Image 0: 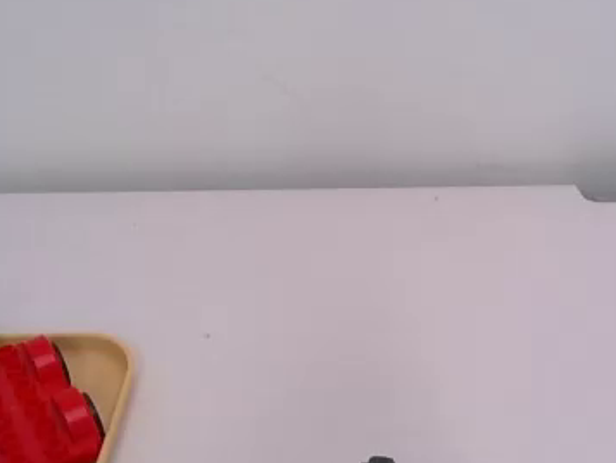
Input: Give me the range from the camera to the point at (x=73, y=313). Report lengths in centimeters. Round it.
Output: 43
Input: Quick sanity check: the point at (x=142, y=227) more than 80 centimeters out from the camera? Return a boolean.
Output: False
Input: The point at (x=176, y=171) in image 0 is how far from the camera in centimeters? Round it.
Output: 59
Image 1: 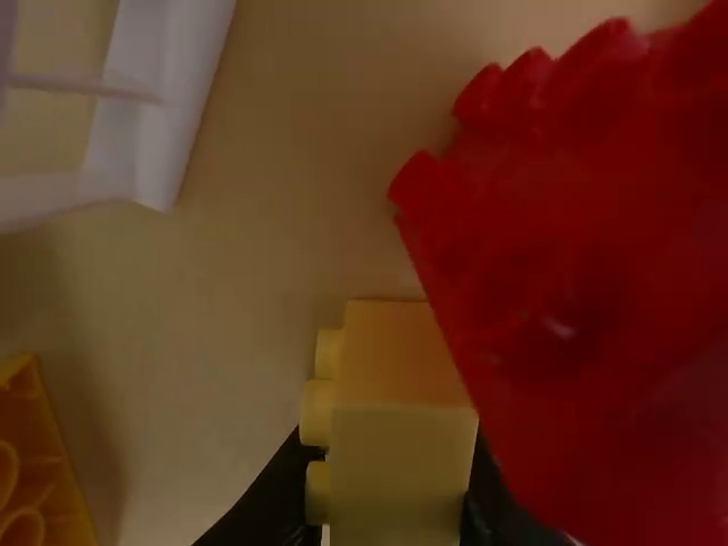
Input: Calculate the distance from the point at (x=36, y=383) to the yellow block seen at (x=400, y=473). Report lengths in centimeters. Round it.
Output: 8
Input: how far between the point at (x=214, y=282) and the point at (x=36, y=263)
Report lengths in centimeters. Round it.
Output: 3
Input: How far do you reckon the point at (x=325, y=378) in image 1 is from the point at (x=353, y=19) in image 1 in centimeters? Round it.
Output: 6
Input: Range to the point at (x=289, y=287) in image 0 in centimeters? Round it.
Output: 45
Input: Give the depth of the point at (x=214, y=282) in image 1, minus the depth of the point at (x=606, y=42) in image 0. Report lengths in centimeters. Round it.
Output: -45
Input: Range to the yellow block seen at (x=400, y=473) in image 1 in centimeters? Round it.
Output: 6
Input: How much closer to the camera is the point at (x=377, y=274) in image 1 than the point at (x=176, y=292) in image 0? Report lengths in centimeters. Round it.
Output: 36
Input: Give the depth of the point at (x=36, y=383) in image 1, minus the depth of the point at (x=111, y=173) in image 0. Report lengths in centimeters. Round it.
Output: -51
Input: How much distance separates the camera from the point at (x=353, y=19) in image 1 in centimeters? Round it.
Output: 7
